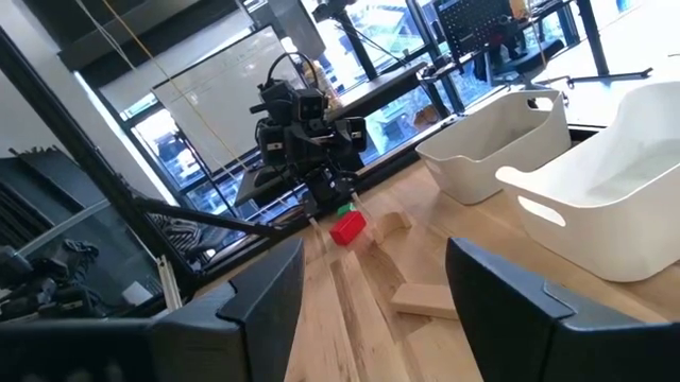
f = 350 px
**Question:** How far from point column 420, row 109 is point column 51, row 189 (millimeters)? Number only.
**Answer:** 3036

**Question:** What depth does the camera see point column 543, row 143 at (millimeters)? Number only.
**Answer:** 470

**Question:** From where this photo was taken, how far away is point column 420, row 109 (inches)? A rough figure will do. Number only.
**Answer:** 124

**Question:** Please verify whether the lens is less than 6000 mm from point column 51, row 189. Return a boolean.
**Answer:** true

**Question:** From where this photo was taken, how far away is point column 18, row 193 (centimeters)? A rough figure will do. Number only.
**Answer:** 230

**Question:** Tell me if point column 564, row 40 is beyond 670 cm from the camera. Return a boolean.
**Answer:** false

